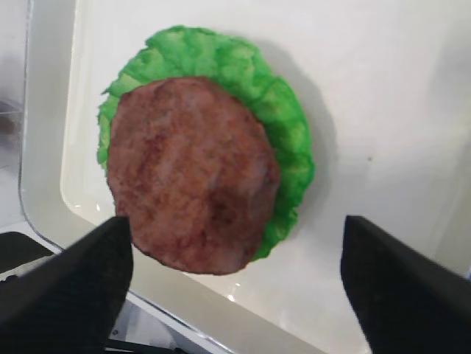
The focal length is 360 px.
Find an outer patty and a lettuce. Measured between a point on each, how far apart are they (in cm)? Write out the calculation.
Outer patty: at (193, 172), depth ≈ 14.6 cm
Lettuce: at (179, 51), depth ≈ 17.4 cm
Gap in the image plane ≈ 5.9 cm
Depth gap = 17.4 - 14.6 = 2.8 cm
Distance = √(gap in the image plane² + depth gap²) = √(5.9² + 2.8²) = 6.5 cm
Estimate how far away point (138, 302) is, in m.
0.217
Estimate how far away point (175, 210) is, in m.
0.151
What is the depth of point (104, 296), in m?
0.099
